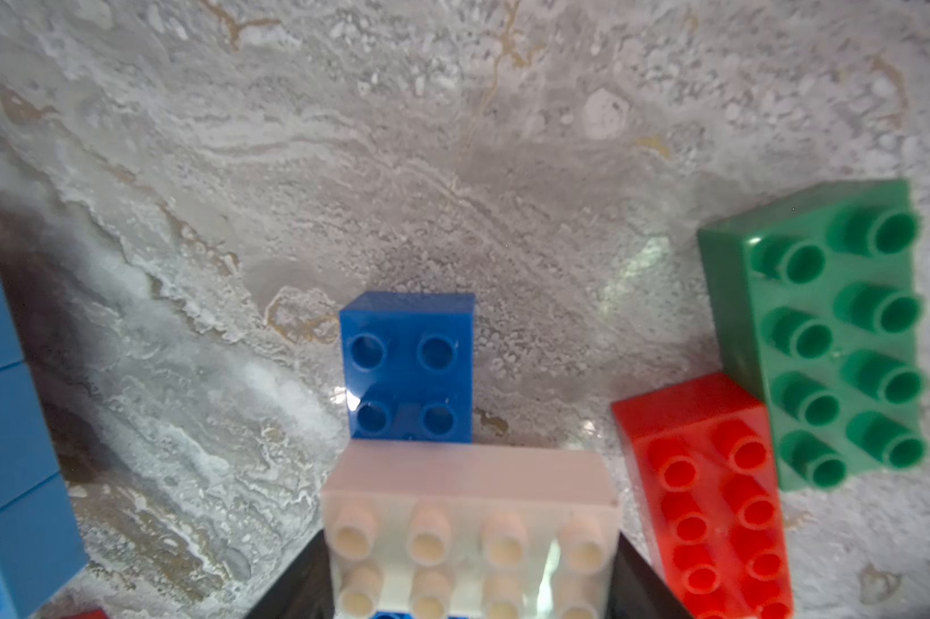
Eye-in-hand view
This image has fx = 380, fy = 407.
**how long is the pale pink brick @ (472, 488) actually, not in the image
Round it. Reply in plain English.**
6 cm, roughly.

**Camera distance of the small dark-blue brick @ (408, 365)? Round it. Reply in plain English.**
Its depth is about 9 cm.

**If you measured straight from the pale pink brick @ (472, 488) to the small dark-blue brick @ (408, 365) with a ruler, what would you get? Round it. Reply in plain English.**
Roughly 3 cm.

